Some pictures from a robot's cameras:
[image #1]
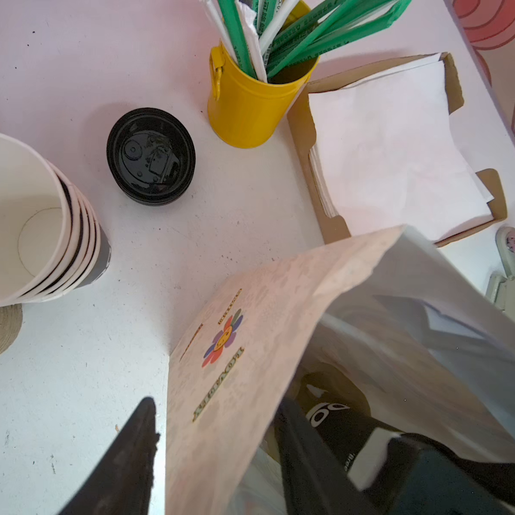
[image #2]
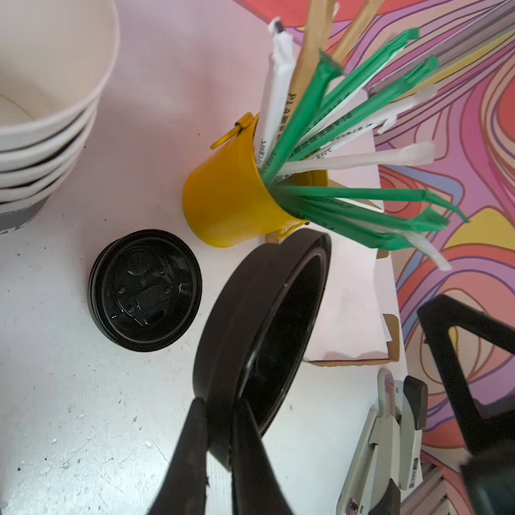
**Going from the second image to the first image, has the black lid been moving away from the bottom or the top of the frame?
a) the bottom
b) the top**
a

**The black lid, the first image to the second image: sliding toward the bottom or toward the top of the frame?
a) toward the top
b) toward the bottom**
b

